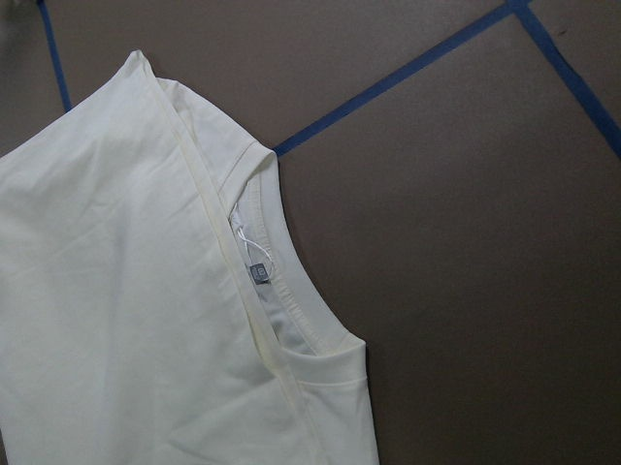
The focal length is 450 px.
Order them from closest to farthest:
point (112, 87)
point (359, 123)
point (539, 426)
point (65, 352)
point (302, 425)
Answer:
point (539, 426)
point (302, 425)
point (359, 123)
point (65, 352)
point (112, 87)

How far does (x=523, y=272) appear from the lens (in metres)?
0.278

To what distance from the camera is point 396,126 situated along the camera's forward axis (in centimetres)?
32.7

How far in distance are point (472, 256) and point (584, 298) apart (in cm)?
6.7

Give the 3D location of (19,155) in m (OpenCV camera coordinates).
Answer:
(-0.320, -0.083, 0.490)

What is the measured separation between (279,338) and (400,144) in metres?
0.166

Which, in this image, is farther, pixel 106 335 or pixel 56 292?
pixel 56 292

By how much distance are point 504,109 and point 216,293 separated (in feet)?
0.817

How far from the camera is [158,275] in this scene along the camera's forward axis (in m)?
0.382

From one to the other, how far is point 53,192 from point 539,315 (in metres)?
0.451

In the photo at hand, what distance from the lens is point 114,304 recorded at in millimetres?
395

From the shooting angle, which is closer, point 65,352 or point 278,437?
point 278,437

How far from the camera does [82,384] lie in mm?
395

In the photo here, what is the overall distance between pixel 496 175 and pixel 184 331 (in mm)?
262

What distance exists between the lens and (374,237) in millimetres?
318

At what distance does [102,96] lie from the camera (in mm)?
455

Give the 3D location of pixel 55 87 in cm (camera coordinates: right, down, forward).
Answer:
(-27.9, -15.7, 48.9)

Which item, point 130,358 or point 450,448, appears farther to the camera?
point 130,358

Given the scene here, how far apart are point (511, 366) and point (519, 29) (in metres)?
0.224

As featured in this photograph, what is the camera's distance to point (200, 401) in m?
0.347

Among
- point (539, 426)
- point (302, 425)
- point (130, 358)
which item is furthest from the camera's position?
point (130, 358)

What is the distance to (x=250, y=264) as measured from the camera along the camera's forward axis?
0.348 m

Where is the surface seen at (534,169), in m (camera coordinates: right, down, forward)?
(0.142, -0.040, 0.286)
